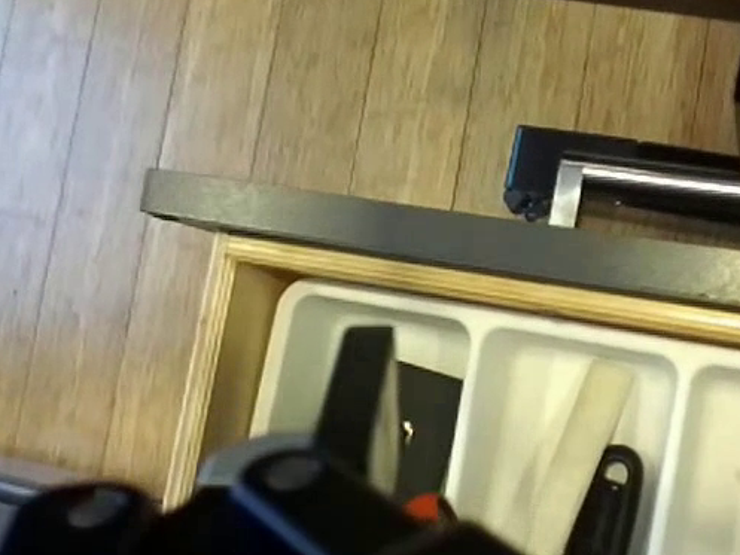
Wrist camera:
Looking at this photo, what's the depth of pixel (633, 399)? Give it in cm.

49.5 cm

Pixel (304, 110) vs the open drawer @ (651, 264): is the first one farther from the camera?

Yes

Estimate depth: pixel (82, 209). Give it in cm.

164.6 cm

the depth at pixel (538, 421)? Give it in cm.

51.0 cm

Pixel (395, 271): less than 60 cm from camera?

Yes

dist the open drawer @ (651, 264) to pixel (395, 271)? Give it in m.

0.109 m

